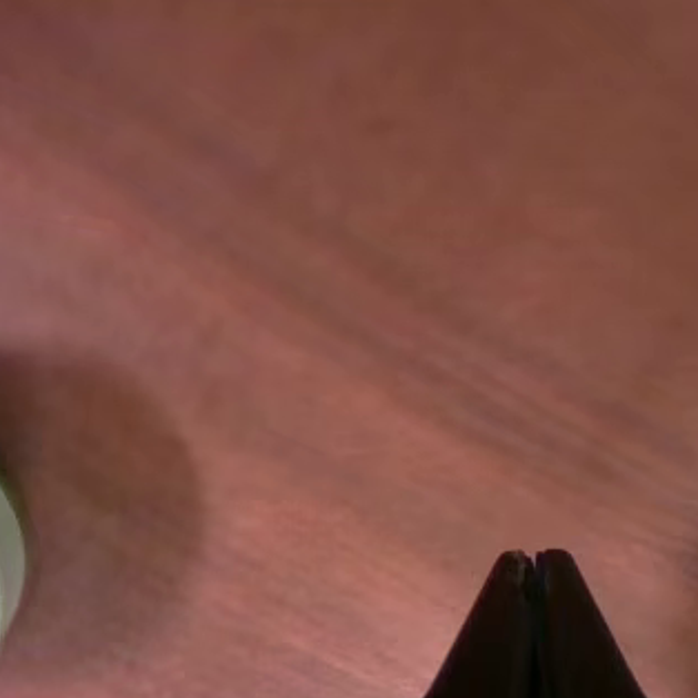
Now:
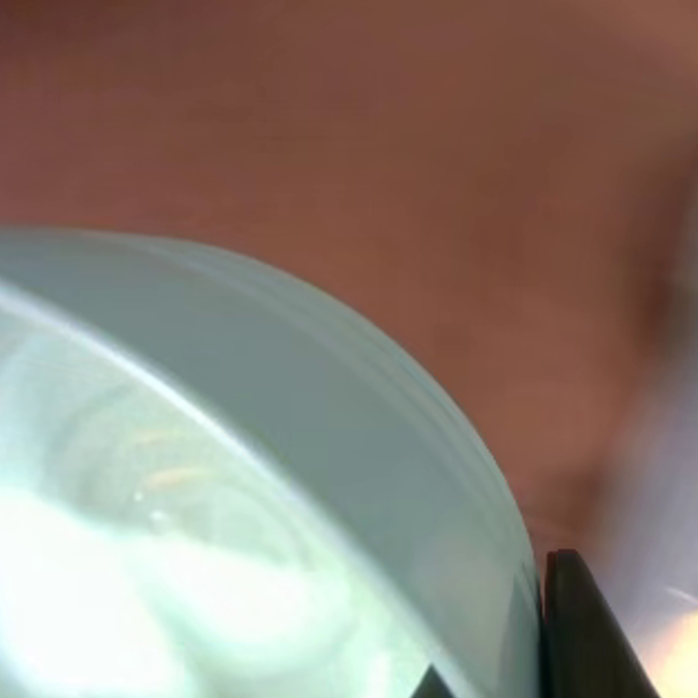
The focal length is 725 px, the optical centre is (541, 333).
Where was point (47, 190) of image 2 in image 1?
[254, 82]
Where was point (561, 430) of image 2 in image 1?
out of view
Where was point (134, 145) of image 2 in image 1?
[354, 41]
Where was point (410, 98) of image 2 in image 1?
[671, 26]
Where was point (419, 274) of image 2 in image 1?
[647, 241]
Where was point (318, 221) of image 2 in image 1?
[546, 162]
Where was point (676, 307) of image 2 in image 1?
out of view
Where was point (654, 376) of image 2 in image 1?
out of view
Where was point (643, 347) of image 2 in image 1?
out of view
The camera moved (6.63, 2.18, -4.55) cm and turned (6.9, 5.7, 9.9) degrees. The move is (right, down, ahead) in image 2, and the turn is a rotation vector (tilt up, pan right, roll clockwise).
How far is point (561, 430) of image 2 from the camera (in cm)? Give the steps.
In image 1: out of view, so can't triangulate
Depth: about 34.9 cm
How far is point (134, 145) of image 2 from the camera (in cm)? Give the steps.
In image 1: (354, 41)
Lens distortion: small
Corrected for the turn = (354, 41) rotated by (-6.9, -5.7, -9.9) degrees = (243, 172)
Shift in x = 243 - 134 = 109 px
Pixels from centre = 243 - 541 = -298 px
Depth = (focal length * move right - pixels from centre * move ahead) / shift = (725 * 6.63 - (-298) * (-4.55)) / 109 = (4806.75 - 1355.9) / 109 = 3450.85 / 109 = 31.7 cm
